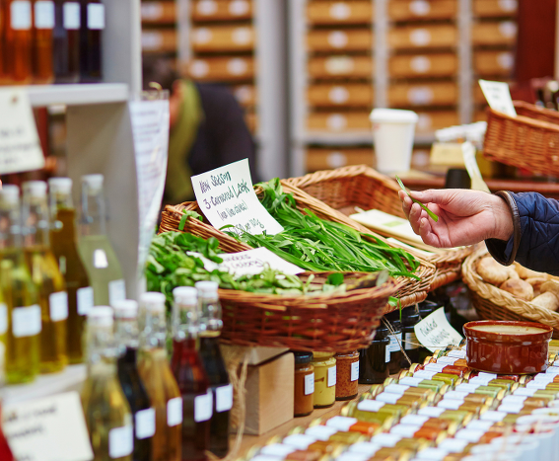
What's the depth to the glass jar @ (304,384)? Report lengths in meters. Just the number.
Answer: 1.85
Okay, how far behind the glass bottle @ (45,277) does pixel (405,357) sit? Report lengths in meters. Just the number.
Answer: 0.52
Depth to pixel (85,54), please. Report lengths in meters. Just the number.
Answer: 1.63
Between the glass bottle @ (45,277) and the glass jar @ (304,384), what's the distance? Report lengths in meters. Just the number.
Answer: 0.50
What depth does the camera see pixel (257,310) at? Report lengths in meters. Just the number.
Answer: 1.70
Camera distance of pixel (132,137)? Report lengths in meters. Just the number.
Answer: 1.64
